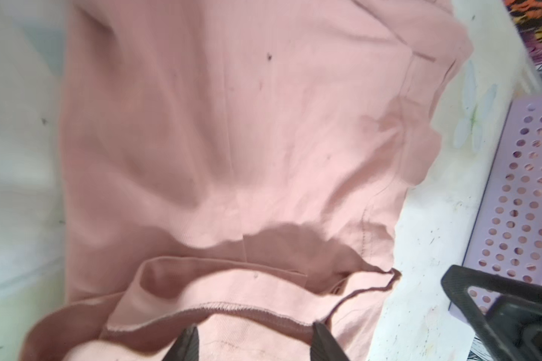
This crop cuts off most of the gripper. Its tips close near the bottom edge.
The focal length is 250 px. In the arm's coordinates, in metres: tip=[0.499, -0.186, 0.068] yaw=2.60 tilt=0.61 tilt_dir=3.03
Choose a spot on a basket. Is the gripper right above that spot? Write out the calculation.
Basket: at (537, 175)
Spot straight below the gripper: (218, 298)
Error right in the picture ≈ 0.433 m
Error up in the picture ≈ 0.025 m
Picture right, in the arm's axes = (cos(yaw), sin(yaw)) = (cos(2.60), sin(2.60)) = (-0.857, 0.516)
Picture up, in the arm's axes = (-sin(yaw), cos(yaw)) = (-0.516, -0.857)
Move = error right × picture right + error up × picture up = 0.433 × (-0.857, 0.516) + 0.025 × (-0.516, -0.857) = (-0.384, 0.202) m
New position = tip + move = (0.499, -0.186) + (-0.384, 0.202) = (0.115, 0.016) m
Distance to move = √((-0.384)² + 0.202²) = 0.434 m
Lined up (within 0.02 m)? 0.434 ≥ 0.02, so no
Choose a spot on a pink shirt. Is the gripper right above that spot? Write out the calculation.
Pink shirt: at (217, 135)
Spot straight below the gripper: (218, 298)
Error right in the picture ≈ 0.003 m
Error up in the picture ≈ 0.071 m
Picture right, in the arm's axes = (cos(yaw), sin(yaw)) = (cos(2.60), sin(2.60)) = (-0.857, 0.516)
Picture up, in the arm's axes = (-sin(yaw), cos(yaw)) = (-0.516, -0.857)
Move = error right × picture right + error up × picture up = 0.003 × (-0.857, 0.516) + 0.071 × (-0.516, -0.857) = (-0.039, -0.059) m
New position = tip + move = (0.499, -0.186) + (-0.039, -0.059) = (0.460, -0.245) m
Distance to move = √((-0.039)² + (-0.059)²) = 0.071 m
Lined up (within 0.02 m)? 0.071 ≥ 0.02, so no
